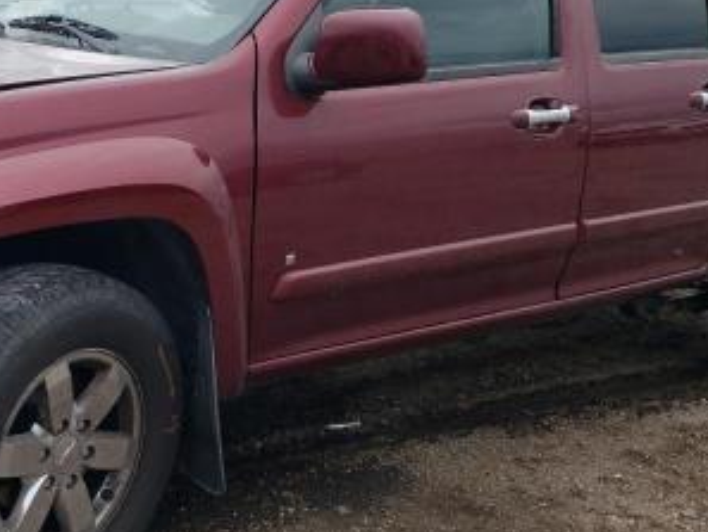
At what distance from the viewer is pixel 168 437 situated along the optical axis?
318cm

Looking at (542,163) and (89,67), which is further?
(542,163)

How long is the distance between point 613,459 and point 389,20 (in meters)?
1.88

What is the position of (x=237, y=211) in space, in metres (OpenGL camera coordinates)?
(-0.29, 0.13, -3.22)

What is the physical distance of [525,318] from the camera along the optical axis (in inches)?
165

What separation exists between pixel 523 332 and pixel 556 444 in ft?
4.50

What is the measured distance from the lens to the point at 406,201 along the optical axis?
3.60m

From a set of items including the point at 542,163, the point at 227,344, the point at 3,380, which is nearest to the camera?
the point at 3,380

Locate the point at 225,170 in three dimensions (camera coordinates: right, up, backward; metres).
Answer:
(-0.31, 0.23, -3.17)

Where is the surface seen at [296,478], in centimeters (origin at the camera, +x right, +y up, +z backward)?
(-17, -64, -400)

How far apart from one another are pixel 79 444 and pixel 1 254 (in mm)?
471

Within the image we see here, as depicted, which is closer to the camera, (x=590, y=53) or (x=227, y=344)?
(x=227, y=344)

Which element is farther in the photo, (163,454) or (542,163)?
(542,163)

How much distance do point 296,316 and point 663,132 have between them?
154 cm

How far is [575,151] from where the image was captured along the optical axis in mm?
4049

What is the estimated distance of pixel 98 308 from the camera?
2.90 m

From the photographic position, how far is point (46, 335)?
279 centimetres

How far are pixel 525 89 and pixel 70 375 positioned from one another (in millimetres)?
1683

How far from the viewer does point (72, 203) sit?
2.85 meters

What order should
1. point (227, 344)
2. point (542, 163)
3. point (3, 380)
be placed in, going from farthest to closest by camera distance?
point (542, 163) > point (227, 344) > point (3, 380)

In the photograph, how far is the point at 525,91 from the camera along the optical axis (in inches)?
153

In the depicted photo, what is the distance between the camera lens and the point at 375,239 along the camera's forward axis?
11.7 ft

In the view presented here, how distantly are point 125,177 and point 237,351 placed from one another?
0.63 metres
